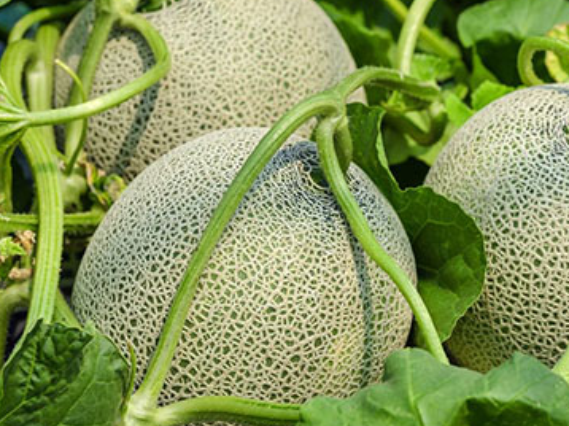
* **farther object (the spot at pixel column 197, row 285 | the cantaloupe melon at pixel column 212, row 61):** The cantaloupe melon at pixel column 212, row 61
* **the spot at pixel column 148, row 256 depth (from camera):** 69.0cm
* **measured depth of the spot at pixel column 356, row 290:** 69.3cm
* **the spot at pixel column 301, row 75 range from camera:** 81.6cm
